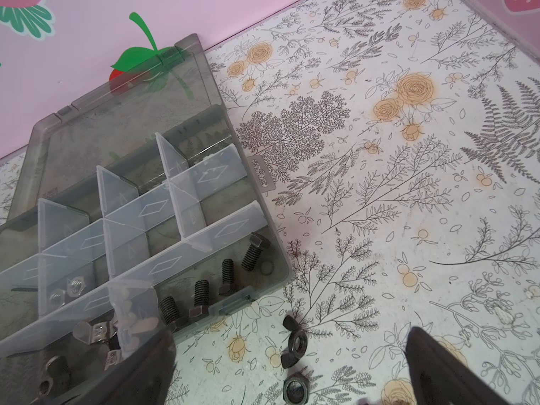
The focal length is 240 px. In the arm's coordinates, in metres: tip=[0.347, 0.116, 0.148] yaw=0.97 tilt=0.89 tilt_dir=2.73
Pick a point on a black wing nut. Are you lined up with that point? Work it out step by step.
Black wing nut: at (295, 344)
Going straight down, the gripper lands at: (322, 327)
Offset right in the image ≈ -0.022 m
Offset up in the image ≈ -0.012 m
Image right, in the arm's axes = (cos(yaw), sin(yaw)) = (cos(0.97), sin(0.97)) = (0.565, 0.825)
Image up, in the arm's axes = (-sin(yaw), cos(yaw)) = (-0.825, 0.565)
Move = offset right · image right + offset up · image up = -0.022 · (0.565, 0.825) + (-0.012) · (-0.825, 0.565) = (-0.003, -0.025) m
New position = tip + move = (0.347, 0.116) + (-0.003, -0.025) = (0.344, 0.091) m
Distance to move = √((-0.003)² + (-0.025)²) = 0.025 m
Lined up (within 0.02 m)? 0.025 ≥ 0.02, so no
